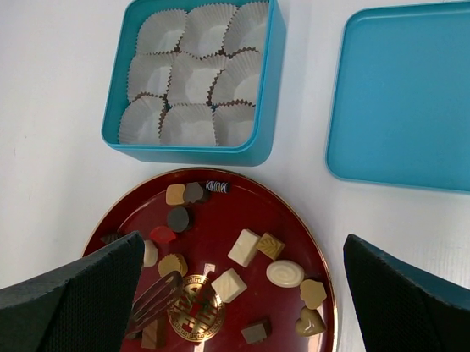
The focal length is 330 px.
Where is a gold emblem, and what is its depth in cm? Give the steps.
Location: (197, 313)
Edge pixels: (184, 337), (211, 286)
Apparent span = √((211 - 184)² + (337 - 286)²) = 58 px
Real span ≈ 6.2 cm
Depth = focal length · real span / apparent span = 330 · 6.2 / 58 = 35.3 cm
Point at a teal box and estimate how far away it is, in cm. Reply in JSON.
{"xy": [250, 154], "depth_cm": 32.8}
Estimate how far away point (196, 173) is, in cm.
36.5
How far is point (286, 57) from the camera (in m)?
0.374
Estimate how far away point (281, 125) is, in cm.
36.3
